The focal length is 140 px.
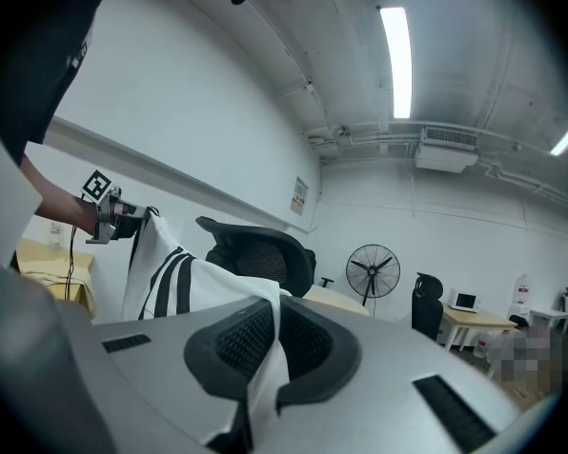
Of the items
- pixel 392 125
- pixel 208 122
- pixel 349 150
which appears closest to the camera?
pixel 208 122

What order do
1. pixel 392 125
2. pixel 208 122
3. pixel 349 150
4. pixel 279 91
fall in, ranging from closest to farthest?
1. pixel 208 122
2. pixel 279 91
3. pixel 392 125
4. pixel 349 150

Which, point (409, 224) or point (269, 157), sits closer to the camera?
point (269, 157)

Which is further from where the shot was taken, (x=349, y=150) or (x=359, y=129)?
(x=349, y=150)

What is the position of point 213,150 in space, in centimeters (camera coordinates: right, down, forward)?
(-59.9, -65.4, 107.9)

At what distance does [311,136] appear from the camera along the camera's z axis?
2.317 m

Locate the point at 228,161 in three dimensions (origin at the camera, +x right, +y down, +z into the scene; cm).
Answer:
(-51.2, -60.5, 121.0)

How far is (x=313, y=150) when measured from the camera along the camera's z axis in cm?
256.9

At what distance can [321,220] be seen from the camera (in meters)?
2.759

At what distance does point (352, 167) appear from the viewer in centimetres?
263.5

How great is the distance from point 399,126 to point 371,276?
2407mm

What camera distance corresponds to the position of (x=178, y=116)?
0.774 meters

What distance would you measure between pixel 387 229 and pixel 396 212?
34.3 centimetres

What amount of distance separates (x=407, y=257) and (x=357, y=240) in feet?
2.840

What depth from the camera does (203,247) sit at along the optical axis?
1266 millimetres

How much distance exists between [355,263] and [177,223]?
2254 mm

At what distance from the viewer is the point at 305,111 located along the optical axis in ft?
6.134

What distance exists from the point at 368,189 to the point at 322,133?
1.298 m

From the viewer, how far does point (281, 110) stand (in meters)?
1.688

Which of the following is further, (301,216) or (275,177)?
(301,216)

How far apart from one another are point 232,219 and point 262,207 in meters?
0.373

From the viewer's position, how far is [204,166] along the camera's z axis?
103.8 centimetres

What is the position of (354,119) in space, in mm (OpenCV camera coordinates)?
(1155, -1761, 1907)
